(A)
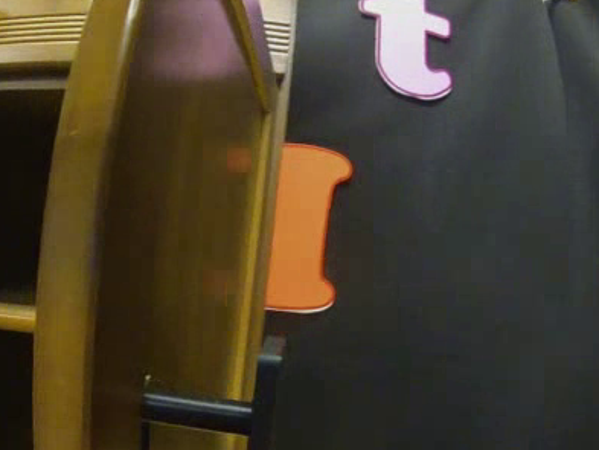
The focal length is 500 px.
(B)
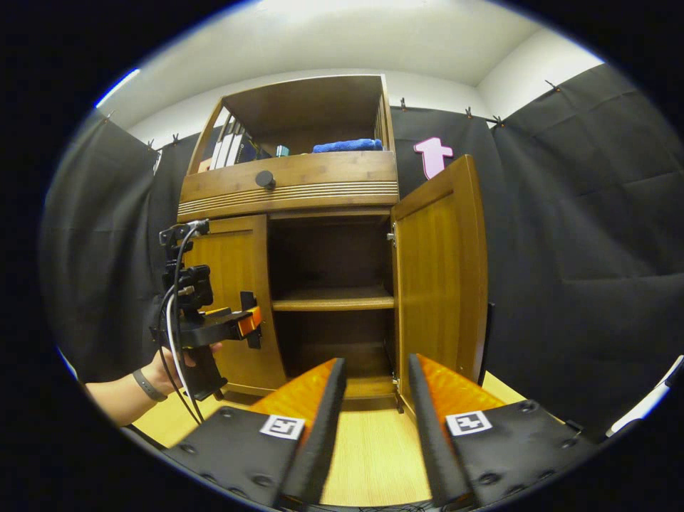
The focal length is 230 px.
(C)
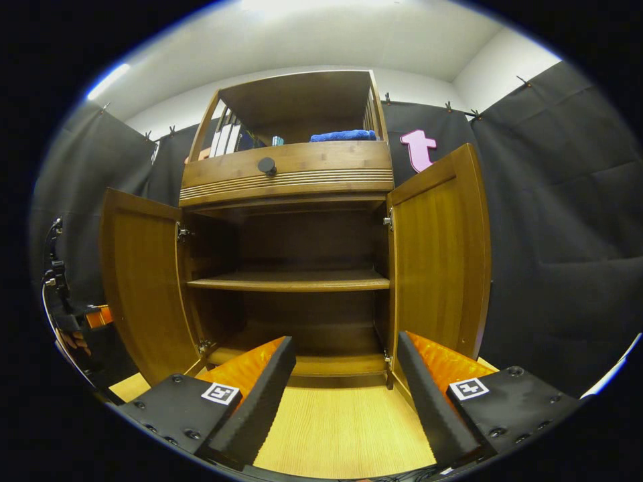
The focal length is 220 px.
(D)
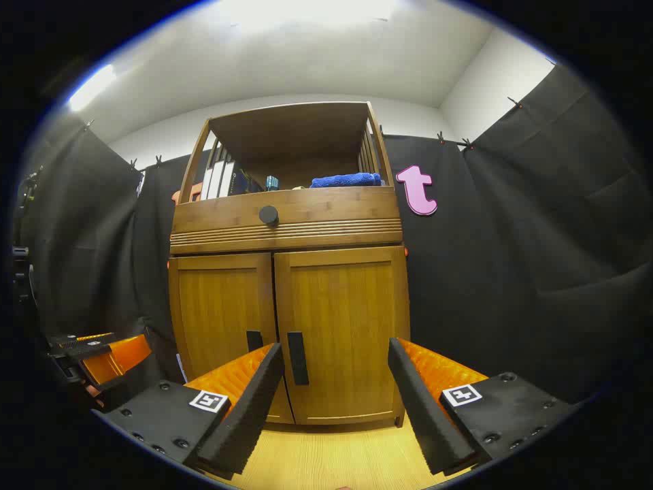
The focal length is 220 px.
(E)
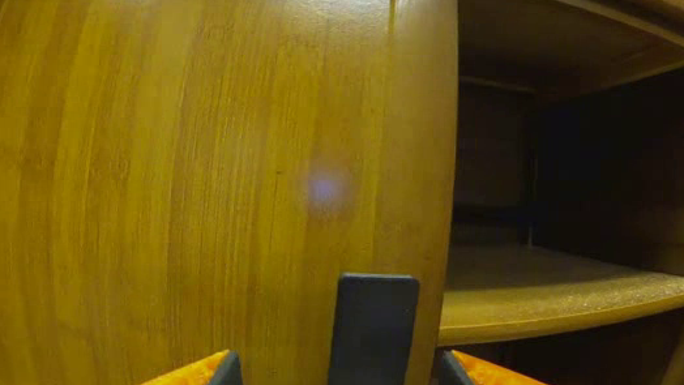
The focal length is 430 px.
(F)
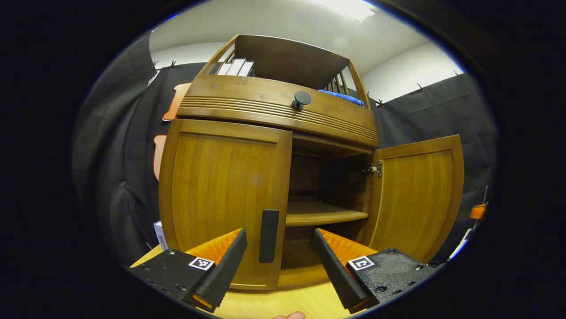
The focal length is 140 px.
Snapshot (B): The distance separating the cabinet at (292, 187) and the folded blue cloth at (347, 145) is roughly 18.7 cm.
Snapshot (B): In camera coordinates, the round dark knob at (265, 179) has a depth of 43.3 cm.
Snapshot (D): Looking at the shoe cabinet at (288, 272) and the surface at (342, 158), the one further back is the surface at (342, 158).
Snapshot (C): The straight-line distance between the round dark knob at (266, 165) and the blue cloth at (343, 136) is 22.0 cm.
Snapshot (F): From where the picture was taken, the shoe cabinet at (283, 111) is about 30.9 cm away.
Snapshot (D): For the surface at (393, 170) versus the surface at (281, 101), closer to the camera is the surface at (393, 170).
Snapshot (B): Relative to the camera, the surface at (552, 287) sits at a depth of 62.0 cm.
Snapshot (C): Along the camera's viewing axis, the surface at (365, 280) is 53.7 cm out.
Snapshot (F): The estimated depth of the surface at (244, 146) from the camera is 27.9 cm.
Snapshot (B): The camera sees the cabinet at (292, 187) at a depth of 46.3 cm.
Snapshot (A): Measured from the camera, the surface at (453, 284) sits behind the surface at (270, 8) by 45.6 cm.
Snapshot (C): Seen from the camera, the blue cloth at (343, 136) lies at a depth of 49.1 cm.
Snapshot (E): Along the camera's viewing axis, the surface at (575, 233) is 45.2 cm out.
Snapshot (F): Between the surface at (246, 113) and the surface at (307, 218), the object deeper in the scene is the surface at (307, 218).
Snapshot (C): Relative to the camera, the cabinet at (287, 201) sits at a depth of 47.3 cm.
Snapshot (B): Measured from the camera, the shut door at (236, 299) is 47.0 cm away.
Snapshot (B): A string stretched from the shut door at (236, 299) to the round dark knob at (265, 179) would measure 30.0 cm.
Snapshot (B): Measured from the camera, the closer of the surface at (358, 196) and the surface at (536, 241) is the surface at (358, 196).
